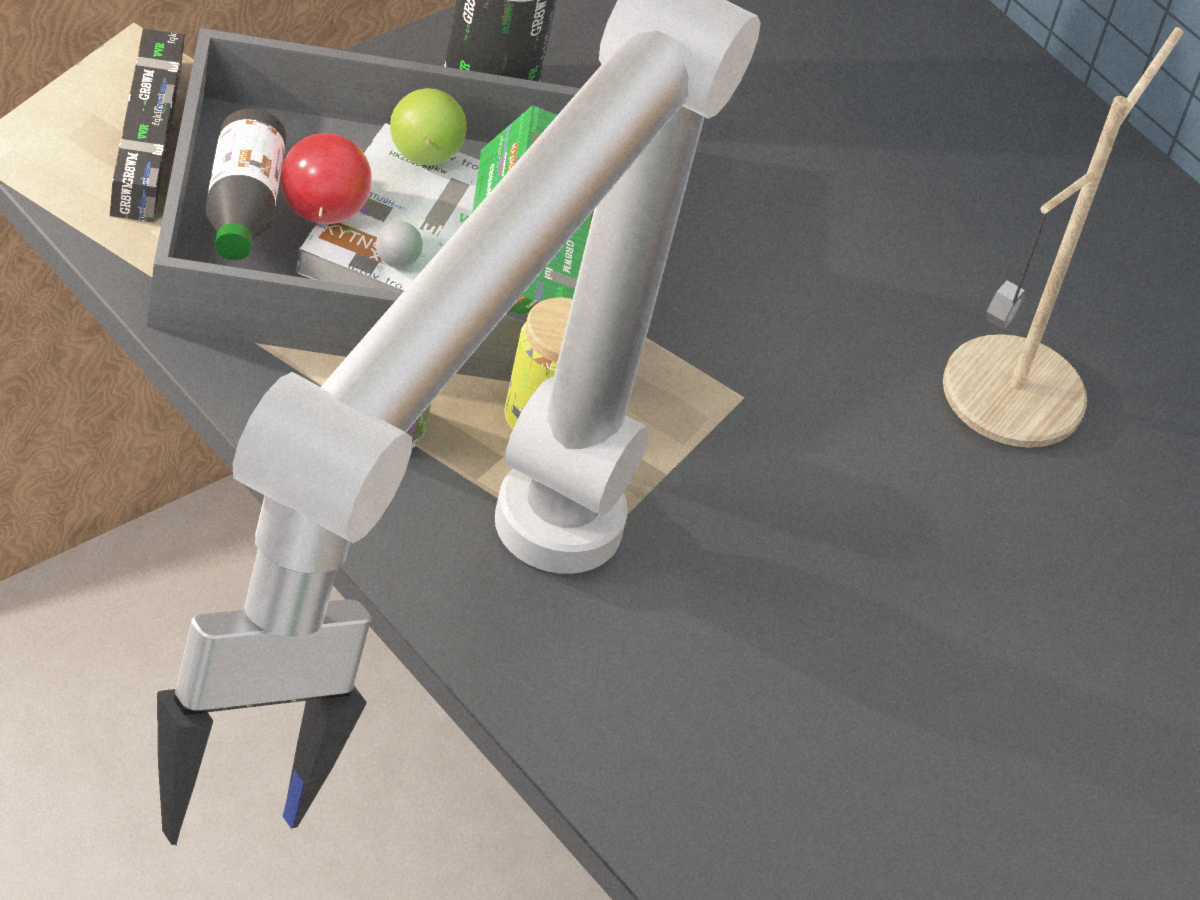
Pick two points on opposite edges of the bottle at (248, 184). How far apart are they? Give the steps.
True size ≈ 5.6 cm
Endpoints: (211, 178), (277, 190)
Apparent size = sqrt((277 - 211)^2 + (190 - 178)^2) = 67 px
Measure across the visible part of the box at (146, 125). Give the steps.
True size ≈ 4.0 cm
Endpoints: (124, 121), (169, 129)
Apparent size = sqrt((169 - 124)^2 + (129 - 121)^2) = 46 px
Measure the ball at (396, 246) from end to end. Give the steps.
True size ≈ 3.8 cm
Endpoints: (383, 260), (415, 228)
Apparent size = sqrt((415 - 383)^2 + (260 - 228)^2) = 45 px
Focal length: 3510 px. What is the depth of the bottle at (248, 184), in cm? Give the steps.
Distance from the camera = focal length * true size / apparent size = 3510 * 5.6 / 67 = 293.4 cm
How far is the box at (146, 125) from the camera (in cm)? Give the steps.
Distance from the camera = focal length * true size / apparent size = 3510 * 4.0 / 46 = 305.2 cm
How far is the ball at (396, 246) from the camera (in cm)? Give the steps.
Distance from the camera = focal length * true size / apparent size = 3510 * 3.8 / 45 = 296.4 cm
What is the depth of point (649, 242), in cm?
260.7
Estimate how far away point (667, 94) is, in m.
2.454
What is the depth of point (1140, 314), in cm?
316.4
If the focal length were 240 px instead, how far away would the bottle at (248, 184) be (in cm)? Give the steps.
Distance from the camera = focal length * true size / apparent size = 240 * 5.6 / 67 = 20.1 cm
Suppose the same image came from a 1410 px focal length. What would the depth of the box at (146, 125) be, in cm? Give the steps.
Distance from the camera = focal length * true size / apparent size = 1410 * 4.0 / 46 = 122.6 cm
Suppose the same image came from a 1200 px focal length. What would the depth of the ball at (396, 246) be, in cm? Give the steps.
Distance from the camera = focal length * true size / apparent size = 1200 * 3.8 / 45 = 101.3 cm
